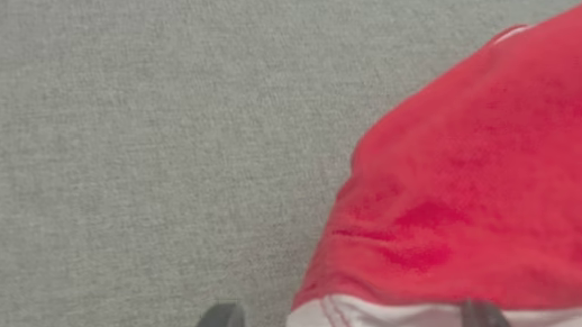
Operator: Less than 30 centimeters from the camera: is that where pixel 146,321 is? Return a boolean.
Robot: true
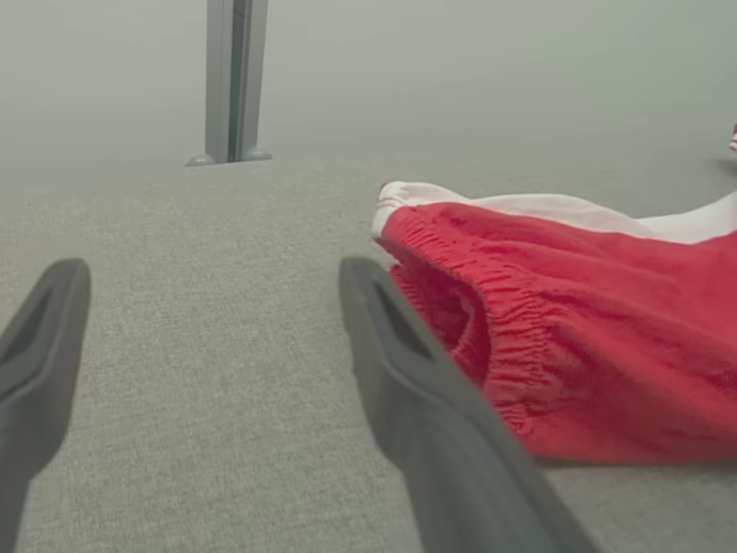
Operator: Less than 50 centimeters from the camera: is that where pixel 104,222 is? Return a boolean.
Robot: true
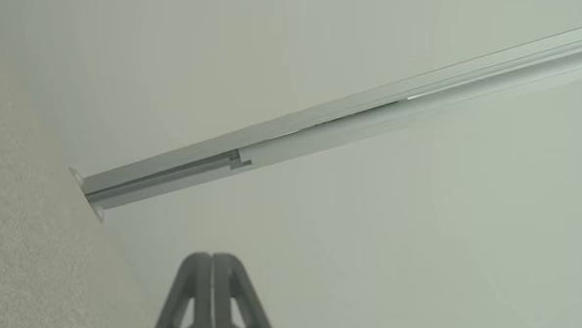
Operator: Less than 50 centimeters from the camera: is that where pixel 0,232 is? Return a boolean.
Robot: true
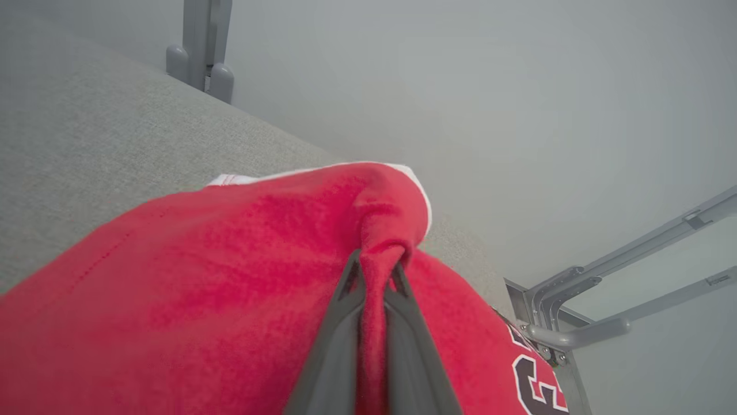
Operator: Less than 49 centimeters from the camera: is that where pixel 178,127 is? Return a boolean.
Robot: true
